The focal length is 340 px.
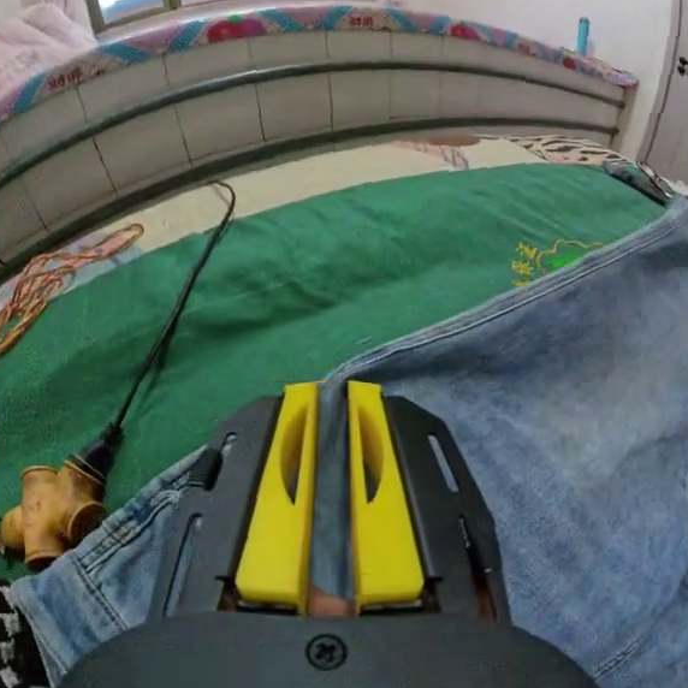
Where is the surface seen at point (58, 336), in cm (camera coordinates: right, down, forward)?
(-41.3, -2.7, 39.0)

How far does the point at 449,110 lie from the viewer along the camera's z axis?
4.510 ft

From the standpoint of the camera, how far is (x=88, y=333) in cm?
38.8

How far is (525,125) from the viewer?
162.6 cm

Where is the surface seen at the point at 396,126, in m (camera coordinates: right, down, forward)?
(0.229, -0.966, 1.345)

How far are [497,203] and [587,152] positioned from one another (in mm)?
880

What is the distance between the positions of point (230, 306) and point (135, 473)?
0.743ft

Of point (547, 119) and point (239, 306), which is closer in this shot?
point (239, 306)

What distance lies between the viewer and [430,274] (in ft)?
1.504

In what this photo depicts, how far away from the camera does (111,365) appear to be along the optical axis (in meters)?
0.362

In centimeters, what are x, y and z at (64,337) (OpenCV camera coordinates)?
(-39.8, -2.4, 38.8)

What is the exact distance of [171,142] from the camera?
977 millimetres

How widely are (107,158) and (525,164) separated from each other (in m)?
1.246

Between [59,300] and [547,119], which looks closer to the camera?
[59,300]

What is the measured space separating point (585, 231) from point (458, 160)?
0.359m

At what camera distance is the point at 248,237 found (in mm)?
494

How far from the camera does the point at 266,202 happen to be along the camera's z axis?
0.602 metres

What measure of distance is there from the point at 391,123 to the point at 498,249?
45.69 inches

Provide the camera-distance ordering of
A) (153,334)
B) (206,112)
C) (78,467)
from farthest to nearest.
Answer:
1. (206,112)
2. (153,334)
3. (78,467)

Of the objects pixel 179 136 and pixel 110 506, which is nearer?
pixel 110 506

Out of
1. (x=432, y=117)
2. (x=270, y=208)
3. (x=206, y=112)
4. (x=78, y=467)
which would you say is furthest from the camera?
(x=432, y=117)

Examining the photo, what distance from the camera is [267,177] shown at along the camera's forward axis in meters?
0.696

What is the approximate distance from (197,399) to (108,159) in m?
1.080
